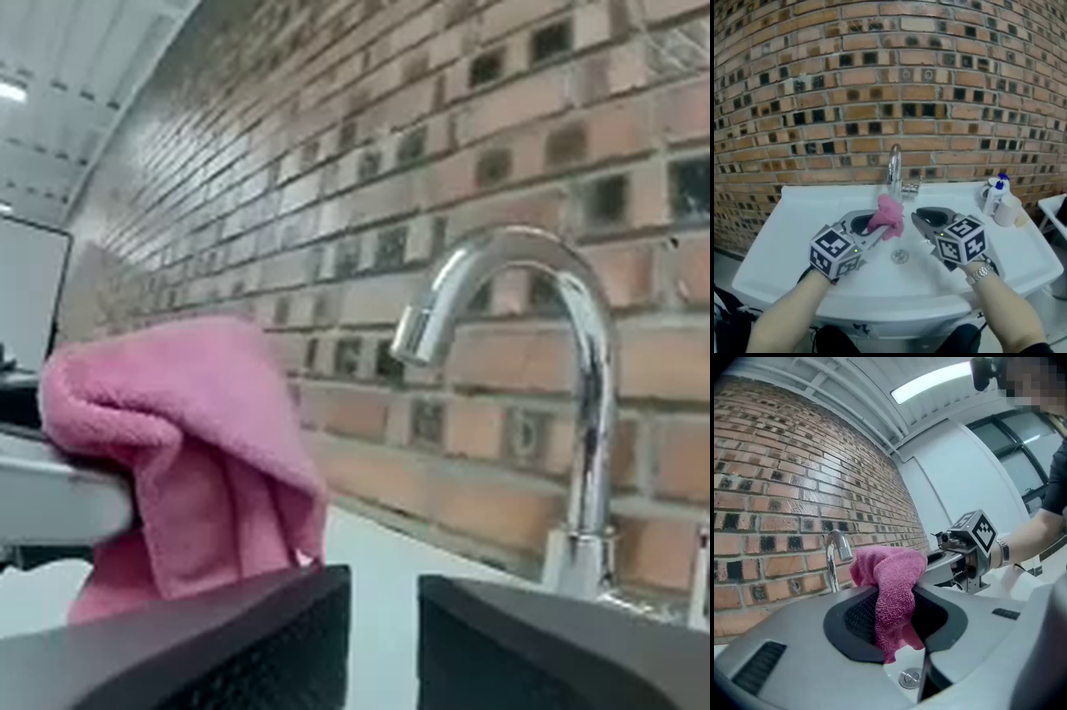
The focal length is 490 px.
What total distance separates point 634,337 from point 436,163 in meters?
0.284

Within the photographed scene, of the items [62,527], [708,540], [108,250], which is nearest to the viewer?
[62,527]

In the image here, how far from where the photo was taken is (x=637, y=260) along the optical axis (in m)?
0.311

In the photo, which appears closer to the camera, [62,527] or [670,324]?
[62,527]

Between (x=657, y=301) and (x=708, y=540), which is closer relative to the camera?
(x=708, y=540)

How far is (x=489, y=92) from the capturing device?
440 mm

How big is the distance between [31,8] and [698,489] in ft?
11.817

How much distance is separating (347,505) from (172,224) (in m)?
0.997

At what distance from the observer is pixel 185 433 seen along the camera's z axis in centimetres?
12.9

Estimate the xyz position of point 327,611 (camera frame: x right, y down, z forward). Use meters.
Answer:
(-0.007, 0.057, 0.102)

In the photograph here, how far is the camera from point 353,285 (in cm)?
56.8

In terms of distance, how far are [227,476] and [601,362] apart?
205mm

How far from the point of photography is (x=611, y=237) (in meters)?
0.328

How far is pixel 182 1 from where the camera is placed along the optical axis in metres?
2.049

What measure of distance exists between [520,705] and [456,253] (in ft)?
0.538

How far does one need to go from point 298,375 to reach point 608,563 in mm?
456

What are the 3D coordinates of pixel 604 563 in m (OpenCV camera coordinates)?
(0.137, 0.117, 0.240)

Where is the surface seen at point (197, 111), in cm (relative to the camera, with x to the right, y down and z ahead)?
(-45.7, -69.3, 128.1)

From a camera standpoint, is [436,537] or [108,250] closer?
[436,537]

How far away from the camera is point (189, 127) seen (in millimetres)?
1329

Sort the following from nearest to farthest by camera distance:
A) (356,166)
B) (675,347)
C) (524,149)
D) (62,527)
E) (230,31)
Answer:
1. (62,527)
2. (675,347)
3. (524,149)
4. (356,166)
5. (230,31)

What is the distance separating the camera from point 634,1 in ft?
1.050

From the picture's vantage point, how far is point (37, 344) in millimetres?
2974
